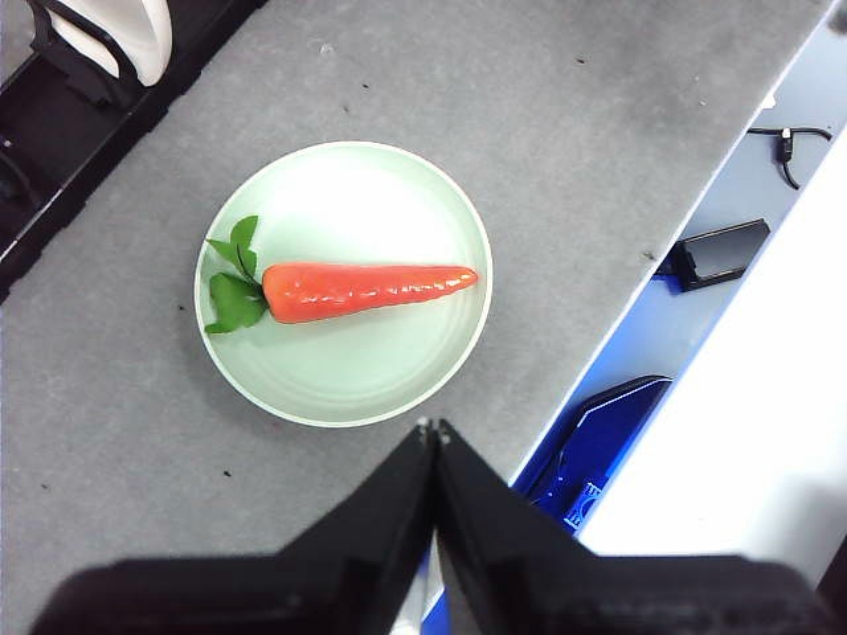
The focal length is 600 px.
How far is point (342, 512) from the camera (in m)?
0.09
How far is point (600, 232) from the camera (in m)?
0.42
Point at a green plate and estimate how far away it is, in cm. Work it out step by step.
Position in the image: (346, 201)
Edge pixels: (343, 142), (343, 426)
Span in pixels = 426 - 142 = 284 px
Real span ≈ 19.9 cm
Depth = focal length × real span / span in pixels = 600 × 19.9 / 284 = 42.0 cm
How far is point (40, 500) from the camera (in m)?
0.40
